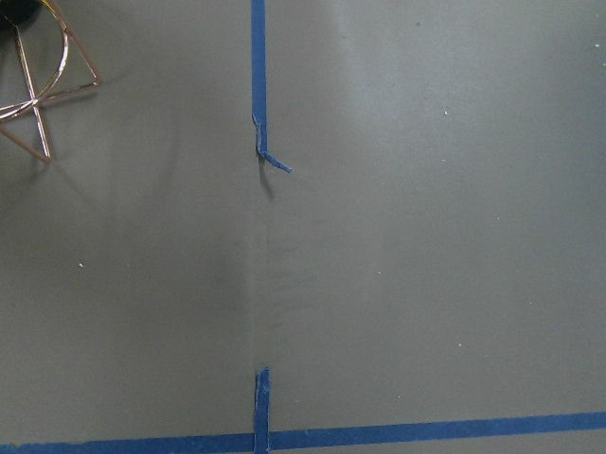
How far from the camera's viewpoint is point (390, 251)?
0.966 feet

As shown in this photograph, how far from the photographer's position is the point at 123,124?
297 mm

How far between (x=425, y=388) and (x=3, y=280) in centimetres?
26.8

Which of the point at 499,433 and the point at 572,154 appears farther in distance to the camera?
the point at 572,154

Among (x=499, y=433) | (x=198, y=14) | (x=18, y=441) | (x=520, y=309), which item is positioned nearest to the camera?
(x=18, y=441)

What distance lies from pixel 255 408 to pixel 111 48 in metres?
0.261

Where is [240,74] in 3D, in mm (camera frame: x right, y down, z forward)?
(-45, -111, 314)

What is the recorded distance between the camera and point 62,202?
0.281 m

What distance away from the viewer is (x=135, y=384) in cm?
26.0

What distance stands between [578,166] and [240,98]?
0.251 meters

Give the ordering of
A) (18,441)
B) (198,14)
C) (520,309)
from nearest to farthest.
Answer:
1. (18,441)
2. (520,309)
3. (198,14)

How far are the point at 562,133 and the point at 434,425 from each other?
231 mm

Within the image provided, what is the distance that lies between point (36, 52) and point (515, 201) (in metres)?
0.350

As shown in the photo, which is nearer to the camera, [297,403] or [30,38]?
[297,403]

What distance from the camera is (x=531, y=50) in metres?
0.344

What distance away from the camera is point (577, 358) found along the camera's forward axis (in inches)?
11.39

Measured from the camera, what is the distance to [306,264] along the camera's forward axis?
0.287m

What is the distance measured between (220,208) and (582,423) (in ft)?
0.889

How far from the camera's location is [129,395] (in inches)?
10.16

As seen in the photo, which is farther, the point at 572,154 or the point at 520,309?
the point at 572,154

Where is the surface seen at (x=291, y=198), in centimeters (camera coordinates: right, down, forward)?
(-0.8, -2.1, 29.6)

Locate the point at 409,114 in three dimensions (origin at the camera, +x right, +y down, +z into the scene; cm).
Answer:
(7.7, -8.3, 32.0)

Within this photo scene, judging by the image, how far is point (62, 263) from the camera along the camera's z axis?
0.272 m
